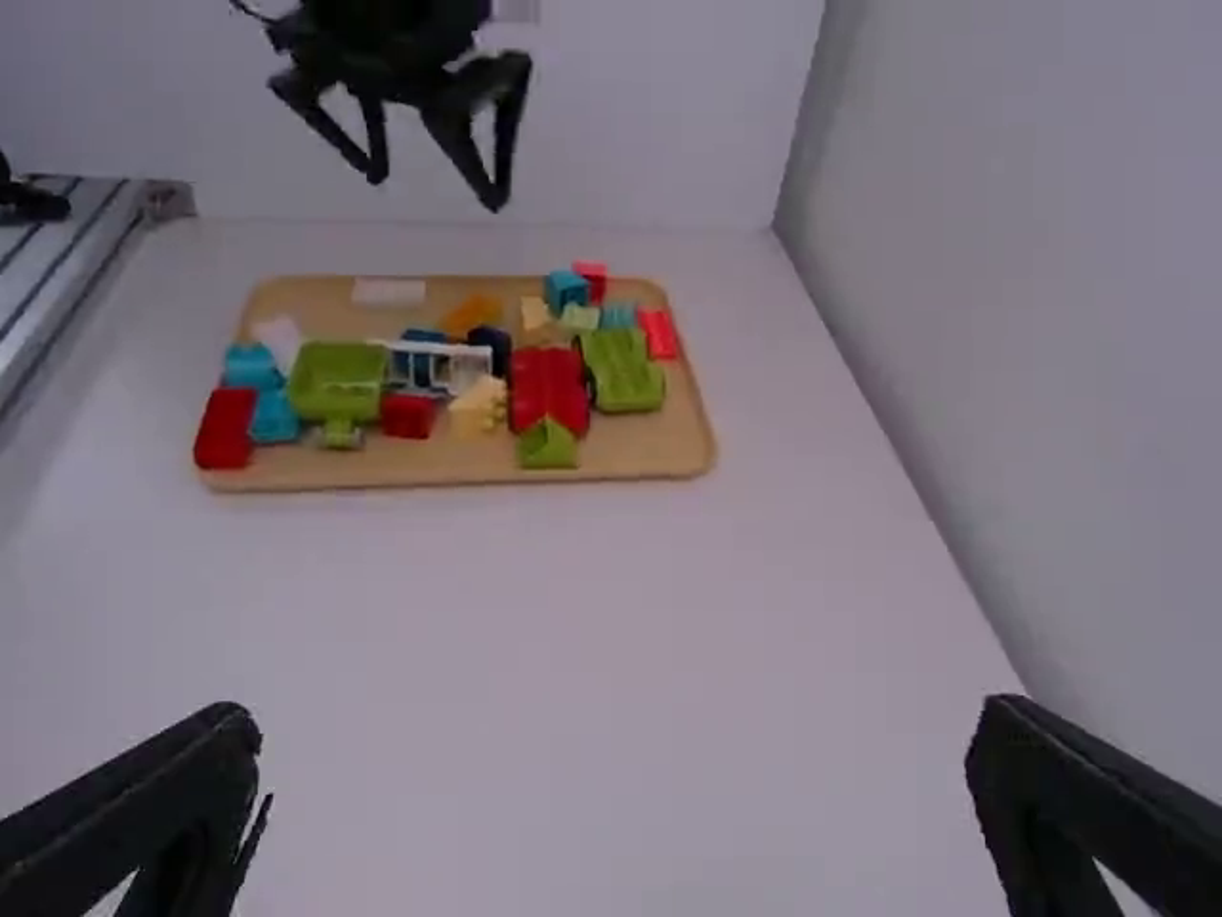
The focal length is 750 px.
Question: Assuming the lens faces south, is the green block at x=545, y=447 east or west of the red block at x=222, y=440?
Answer: west

Question: If you stood in front of the camera, facing it, which way, right or left, would you turn your head to look straight at the red block at x=222, y=440?
Answer: right

